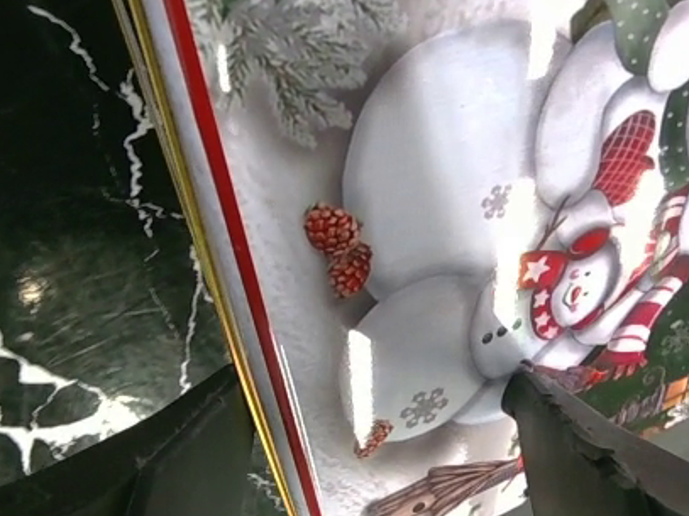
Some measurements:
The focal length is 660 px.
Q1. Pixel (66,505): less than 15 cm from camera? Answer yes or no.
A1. yes

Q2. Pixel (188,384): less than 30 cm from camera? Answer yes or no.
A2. yes

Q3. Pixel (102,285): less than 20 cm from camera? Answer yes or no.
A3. yes

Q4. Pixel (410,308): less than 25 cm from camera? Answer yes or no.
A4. yes

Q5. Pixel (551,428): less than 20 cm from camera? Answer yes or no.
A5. yes

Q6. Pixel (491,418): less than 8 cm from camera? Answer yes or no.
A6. no

